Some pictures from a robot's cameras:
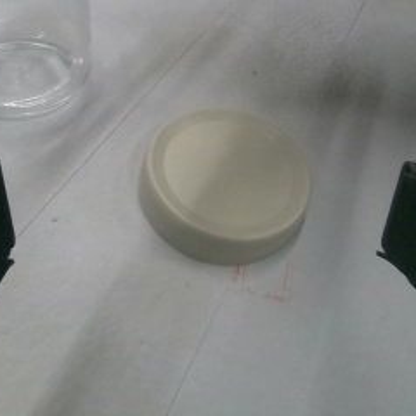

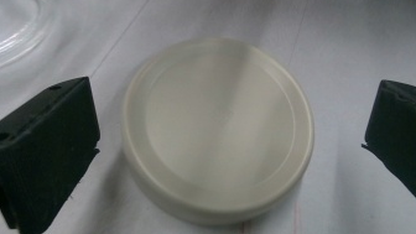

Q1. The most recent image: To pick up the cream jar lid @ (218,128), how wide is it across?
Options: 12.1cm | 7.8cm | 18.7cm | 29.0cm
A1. 7.8cm

